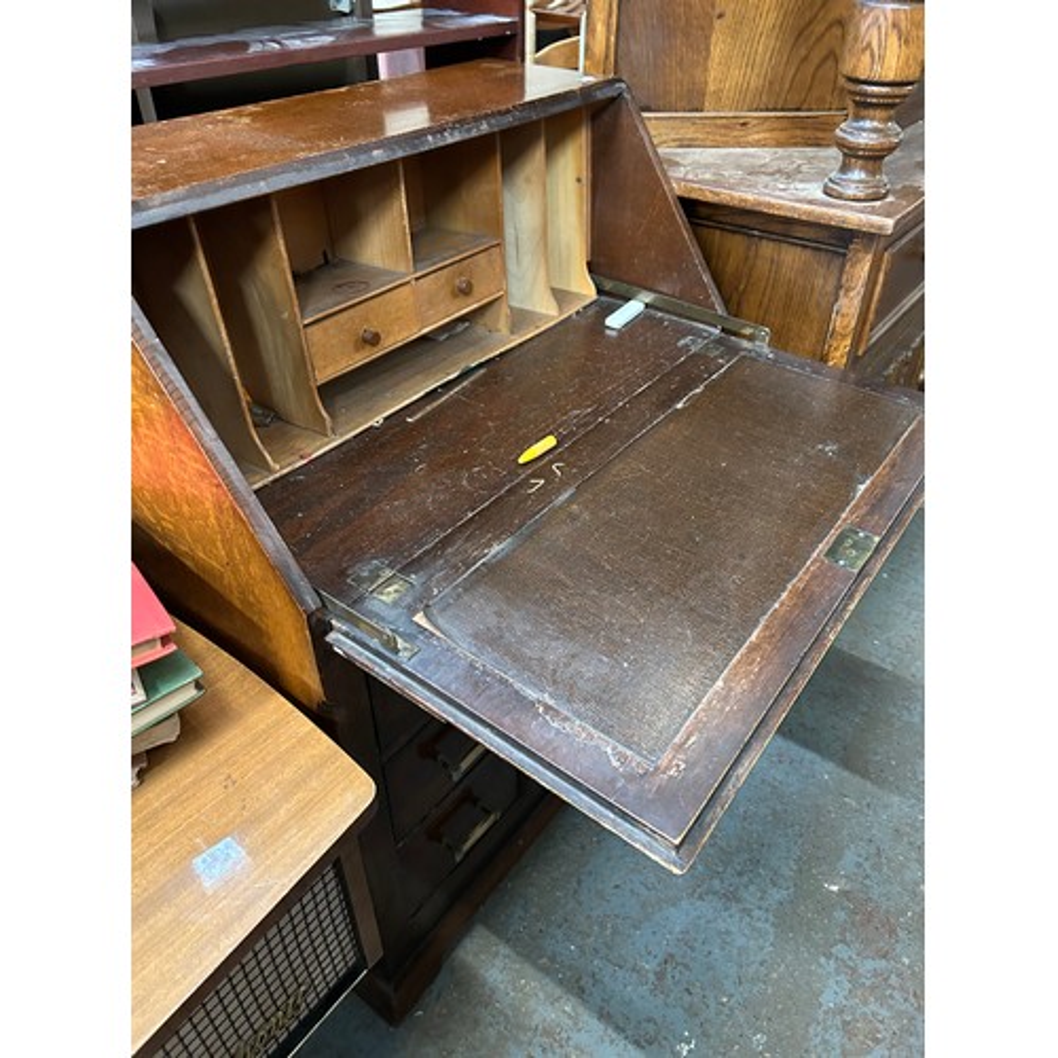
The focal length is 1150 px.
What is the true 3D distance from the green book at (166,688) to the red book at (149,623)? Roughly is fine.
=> approx 5 cm
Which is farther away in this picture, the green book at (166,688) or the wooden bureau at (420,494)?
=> That's the wooden bureau.
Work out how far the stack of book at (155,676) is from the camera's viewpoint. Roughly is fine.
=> 93 cm from the camera.
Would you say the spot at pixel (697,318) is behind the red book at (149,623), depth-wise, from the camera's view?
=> yes
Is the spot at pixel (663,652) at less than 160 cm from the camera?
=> yes
